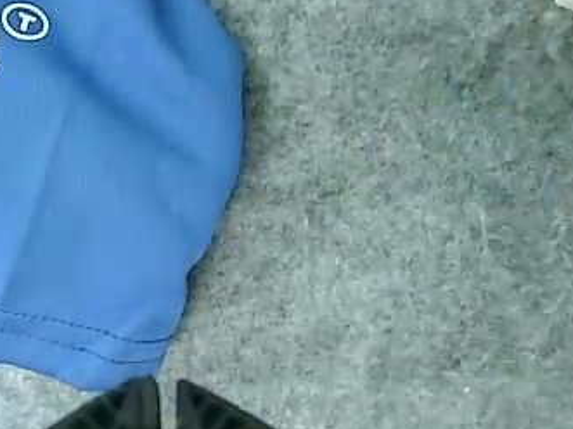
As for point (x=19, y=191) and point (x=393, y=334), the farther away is point (x=393, y=334).
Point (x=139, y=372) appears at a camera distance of 20.8 cm.
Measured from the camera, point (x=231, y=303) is 23.8 cm away.
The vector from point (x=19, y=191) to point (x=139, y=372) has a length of 5.8 cm.
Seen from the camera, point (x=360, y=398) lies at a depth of 24.3 cm.
